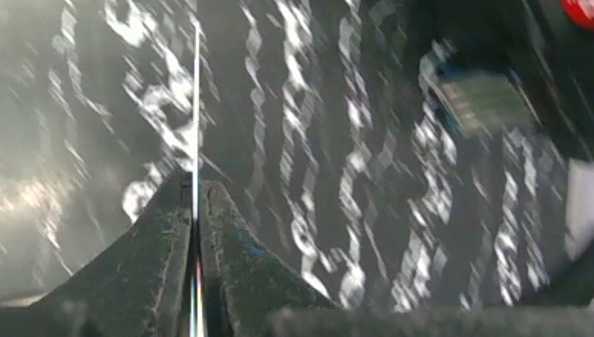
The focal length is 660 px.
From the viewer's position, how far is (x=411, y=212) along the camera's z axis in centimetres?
60.7

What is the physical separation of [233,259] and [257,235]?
1.310 ft

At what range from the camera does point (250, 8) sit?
1.483ft

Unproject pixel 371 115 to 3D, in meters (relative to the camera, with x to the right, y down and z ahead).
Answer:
(0.059, -0.044, 0.550)

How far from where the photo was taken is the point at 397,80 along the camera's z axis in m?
0.56

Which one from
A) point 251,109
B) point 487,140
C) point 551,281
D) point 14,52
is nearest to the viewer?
point 14,52

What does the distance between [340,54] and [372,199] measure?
12.9 centimetres

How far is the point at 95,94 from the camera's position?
38.8cm

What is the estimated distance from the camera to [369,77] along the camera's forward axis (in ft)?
1.78

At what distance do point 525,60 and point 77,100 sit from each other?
12.79 inches

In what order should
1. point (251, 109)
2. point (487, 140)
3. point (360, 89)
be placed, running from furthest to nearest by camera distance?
point (487, 140), point (360, 89), point (251, 109)

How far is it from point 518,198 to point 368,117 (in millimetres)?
248

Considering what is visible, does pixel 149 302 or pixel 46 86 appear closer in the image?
pixel 149 302

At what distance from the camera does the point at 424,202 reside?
2.026 feet

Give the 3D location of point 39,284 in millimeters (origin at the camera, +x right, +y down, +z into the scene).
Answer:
(-155, 70, 388)

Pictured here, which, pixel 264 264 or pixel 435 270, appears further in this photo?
pixel 435 270

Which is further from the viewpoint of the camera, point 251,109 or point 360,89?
point 360,89

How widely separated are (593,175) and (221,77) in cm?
52.7

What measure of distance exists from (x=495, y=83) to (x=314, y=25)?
16.0cm

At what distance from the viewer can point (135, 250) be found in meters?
0.10

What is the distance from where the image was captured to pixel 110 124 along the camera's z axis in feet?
1.31

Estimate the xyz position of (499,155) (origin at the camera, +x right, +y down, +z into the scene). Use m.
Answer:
(0.195, -0.014, 0.682)

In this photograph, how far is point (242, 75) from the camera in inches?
18.07
